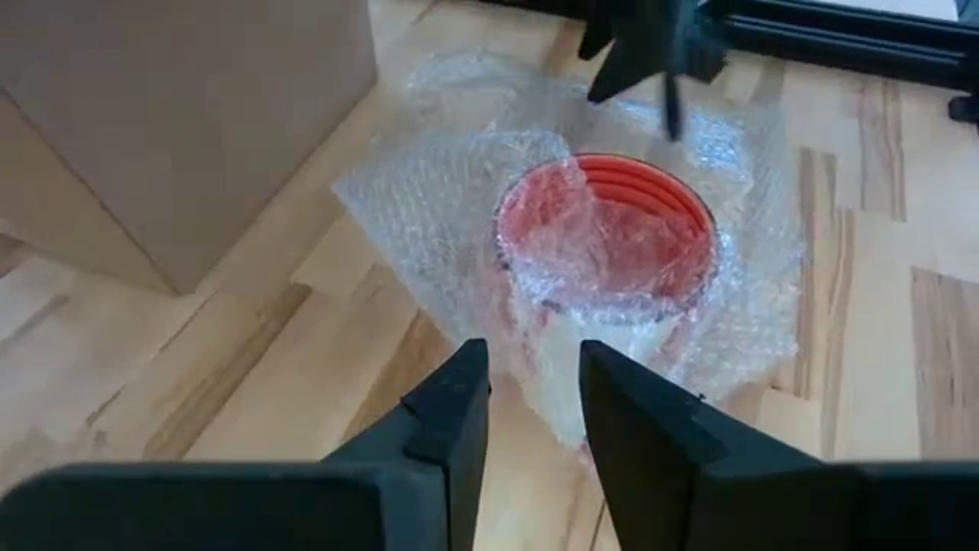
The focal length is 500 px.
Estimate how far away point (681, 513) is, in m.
0.062
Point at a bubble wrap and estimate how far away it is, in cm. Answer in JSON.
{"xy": [497, 121], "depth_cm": 39.9}
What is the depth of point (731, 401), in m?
0.258
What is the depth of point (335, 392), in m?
0.267
